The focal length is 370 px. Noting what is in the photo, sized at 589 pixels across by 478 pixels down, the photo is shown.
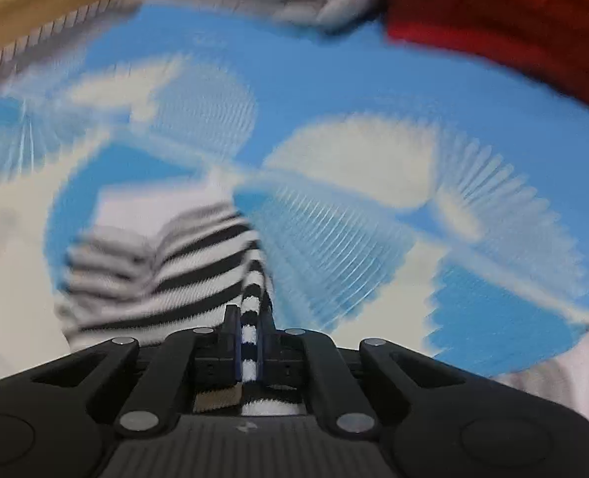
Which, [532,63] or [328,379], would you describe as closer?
[328,379]

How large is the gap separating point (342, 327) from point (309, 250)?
6.1 centimetres

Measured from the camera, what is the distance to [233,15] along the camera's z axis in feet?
1.820

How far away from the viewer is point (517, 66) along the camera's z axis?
1.550 feet

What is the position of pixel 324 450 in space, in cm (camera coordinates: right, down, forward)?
(0.6, 3.6, 5.5)

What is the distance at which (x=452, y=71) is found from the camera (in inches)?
18.40

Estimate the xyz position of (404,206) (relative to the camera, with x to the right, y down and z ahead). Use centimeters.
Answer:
(8.8, -2.5, 28.4)

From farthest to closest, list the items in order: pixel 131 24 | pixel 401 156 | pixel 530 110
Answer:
pixel 131 24 > pixel 530 110 > pixel 401 156

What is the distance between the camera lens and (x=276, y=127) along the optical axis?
34.4 centimetres

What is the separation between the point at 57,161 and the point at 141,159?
0.304 feet

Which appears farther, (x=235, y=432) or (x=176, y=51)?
(x=176, y=51)

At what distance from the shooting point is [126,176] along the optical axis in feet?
0.942

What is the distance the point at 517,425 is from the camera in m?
0.055

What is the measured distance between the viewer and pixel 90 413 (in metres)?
0.058

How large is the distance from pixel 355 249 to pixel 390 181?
0.276 ft

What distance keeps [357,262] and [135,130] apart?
24.9 centimetres

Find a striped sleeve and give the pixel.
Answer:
(160, 274)

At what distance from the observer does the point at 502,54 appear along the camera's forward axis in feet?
1.540
